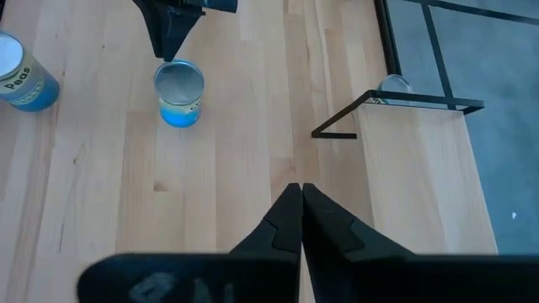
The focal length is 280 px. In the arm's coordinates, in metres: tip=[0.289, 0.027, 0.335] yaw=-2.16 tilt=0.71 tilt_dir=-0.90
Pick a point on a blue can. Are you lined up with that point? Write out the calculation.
Blue can: pixel (29, 85)
Spot straight below the gripper: (219, 228)
Error right in the picture ~ -0.266 m
Error up in the picture ~ 0.173 m
Picture right, in the arm's axes = (cos(yaw), sin(yaw)) = (cos(-2.16), sin(-2.16)) = (-0.556, -0.831)
Picture up, in the arm's axes = (-sin(yaw), cos(yaw)) = (0.831, -0.556)
Move = error right * picture right + error up * picture up = -0.266 * (-0.556, -0.831) + 0.173 * (0.831, -0.556) = (0.292, 0.125) m
Goal = tip + move = (0.289, 0.027) + (0.292, 0.125) = (0.581, 0.152) m
Distance to move = sqrt(0.292**2 + 0.125**2) = 0.318 m
Lined up (within 0.02 m)? 0.318 >= 0.02, so no
